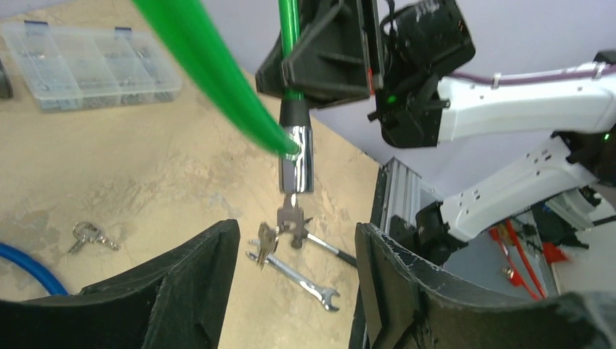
1. Of the spot at pixel x=121, y=203 and the spot at pixel x=460, y=267, which one is farther from the camera?
spot at pixel x=460, y=267
2. Depth-wise, the spot at pixel x=319, y=45 or the spot at pixel x=569, y=155: which comes first?
spot at pixel x=319, y=45
3. I'm checking: the spot at pixel x=298, y=260 further than 250mm from the camera? Yes or no?
Yes
4. Pick the farther one: the spot at pixel x=187, y=230 or the spot at pixel x=272, y=193.
spot at pixel x=272, y=193
